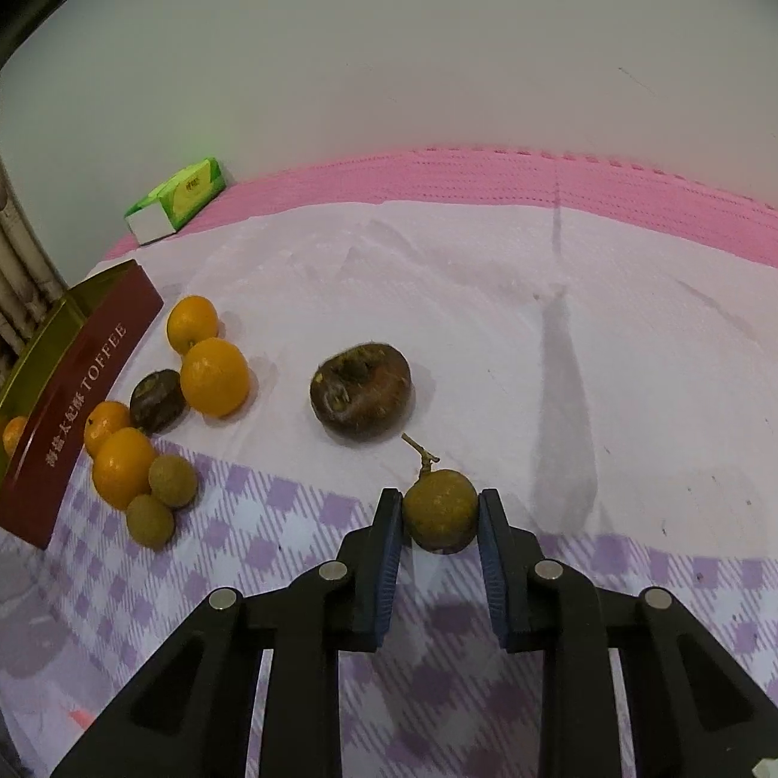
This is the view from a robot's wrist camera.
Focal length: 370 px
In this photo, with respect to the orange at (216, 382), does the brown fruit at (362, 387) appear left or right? Right
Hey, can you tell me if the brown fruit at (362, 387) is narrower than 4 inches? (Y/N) Y
